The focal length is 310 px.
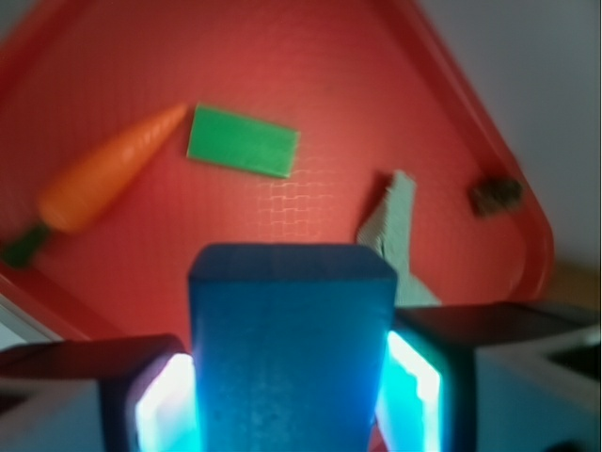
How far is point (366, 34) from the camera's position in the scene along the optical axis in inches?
7.04

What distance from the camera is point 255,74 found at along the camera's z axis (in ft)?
0.556

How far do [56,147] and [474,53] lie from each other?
253 mm

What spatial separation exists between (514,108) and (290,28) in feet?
0.532

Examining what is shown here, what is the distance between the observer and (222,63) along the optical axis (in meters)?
0.164

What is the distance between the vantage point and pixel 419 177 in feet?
0.684

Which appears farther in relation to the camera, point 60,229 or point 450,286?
point 450,286

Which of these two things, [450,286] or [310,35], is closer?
[310,35]

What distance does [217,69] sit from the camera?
0.164 meters

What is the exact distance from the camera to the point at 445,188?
215mm

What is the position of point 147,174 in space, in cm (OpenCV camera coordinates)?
(-7.6, -3.1, 16.8)

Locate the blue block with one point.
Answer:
[289,354]

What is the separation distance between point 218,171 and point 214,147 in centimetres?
1.6

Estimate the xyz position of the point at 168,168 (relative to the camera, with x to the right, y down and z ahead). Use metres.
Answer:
(-0.065, -0.034, 0.170)

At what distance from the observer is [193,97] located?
164 millimetres

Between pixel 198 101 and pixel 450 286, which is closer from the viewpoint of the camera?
pixel 198 101

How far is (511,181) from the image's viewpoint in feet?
0.709

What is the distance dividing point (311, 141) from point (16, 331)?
211 millimetres
